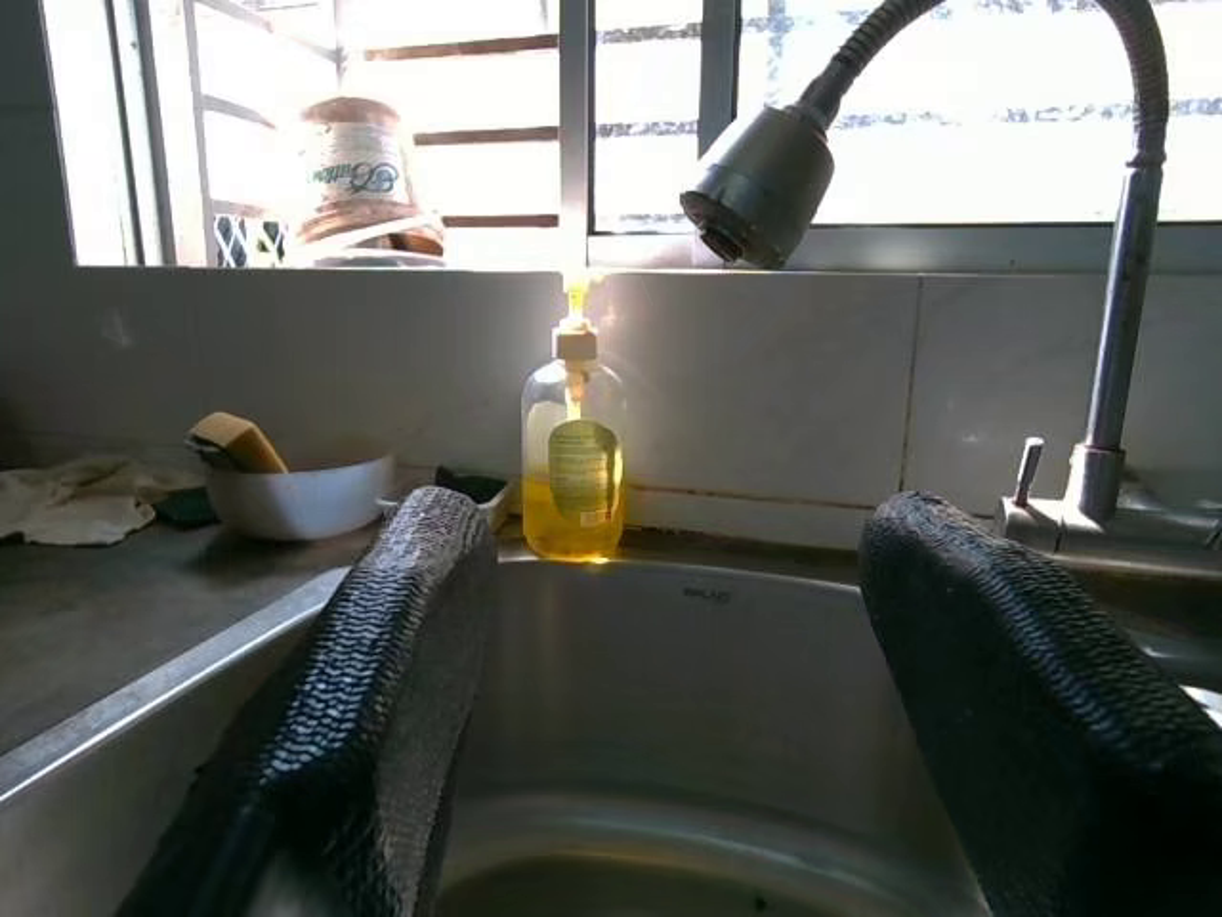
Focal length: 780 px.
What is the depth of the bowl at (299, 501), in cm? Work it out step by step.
True span ≈ 11.5 cm
Edges: (214, 508), (387, 494)
Span in pixels = √((387 - 214)² + (508 - 494)²) = 174 px
Distance = focal length · true span / span in pixels = 780 · 11.5 / 174 = 51.6 cm
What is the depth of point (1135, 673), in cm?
6.3
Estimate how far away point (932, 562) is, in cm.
8.4
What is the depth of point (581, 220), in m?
0.618
